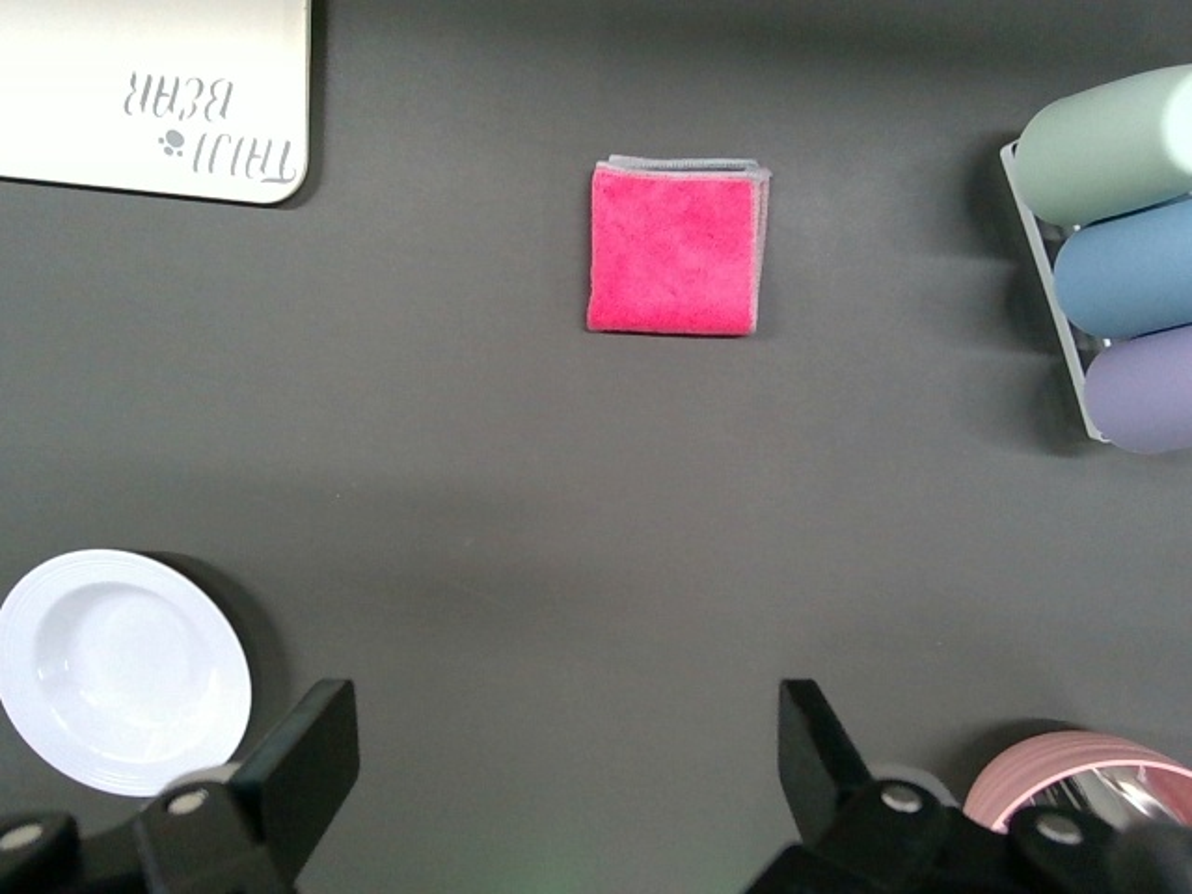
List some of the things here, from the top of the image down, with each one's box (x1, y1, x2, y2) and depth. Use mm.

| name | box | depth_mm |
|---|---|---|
| white plate | [0, 0, 311, 205] | 523 |
| white tray | [1000, 142, 1110, 443] | 496 |
| pink cloth | [587, 164, 769, 335] | 505 |
| white plate | [0, 549, 251, 795] | 616 |
| pink bowl | [963, 730, 1192, 833] | 514 |

